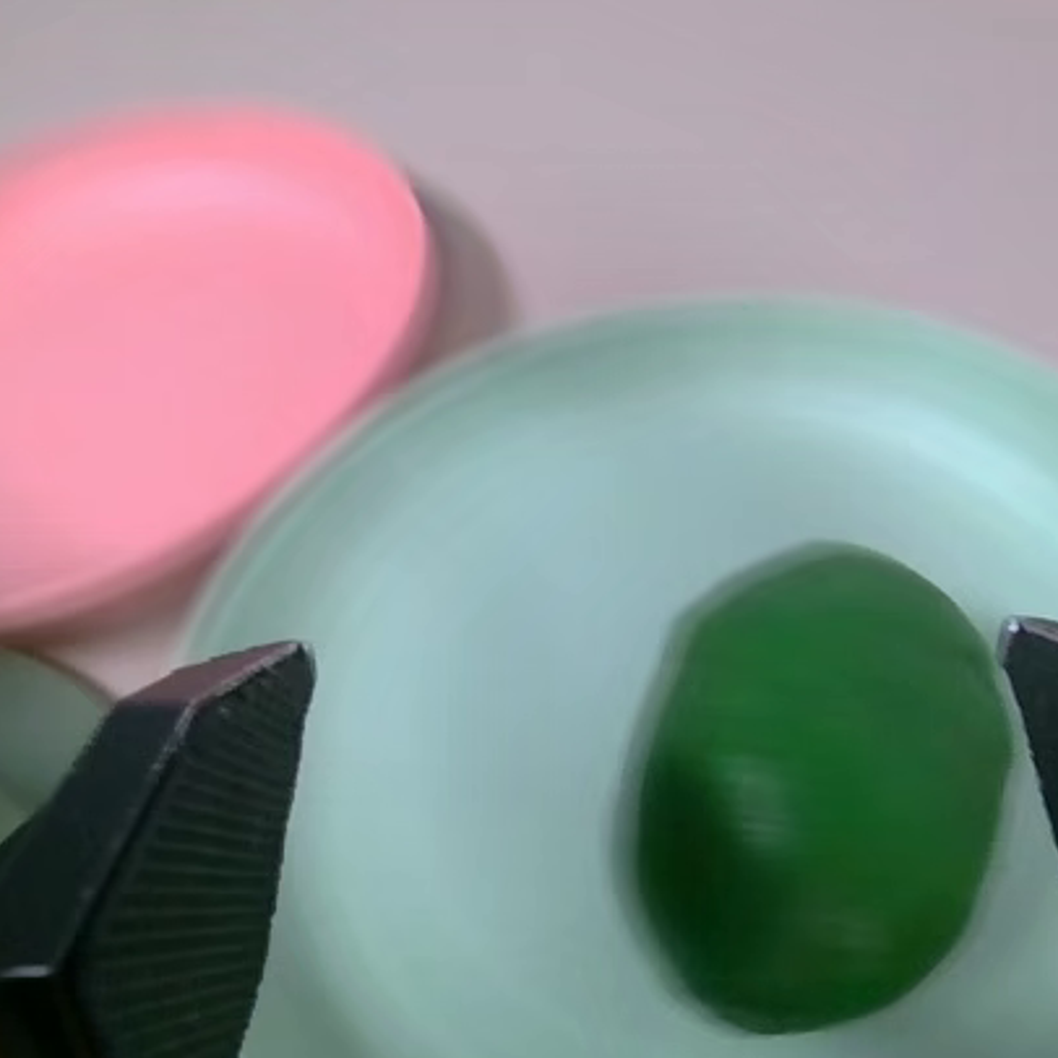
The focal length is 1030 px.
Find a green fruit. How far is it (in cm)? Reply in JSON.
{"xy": [827, 751], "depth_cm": 13.4}
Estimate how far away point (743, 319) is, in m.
0.238
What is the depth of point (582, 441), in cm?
23.4
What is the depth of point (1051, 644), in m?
0.095
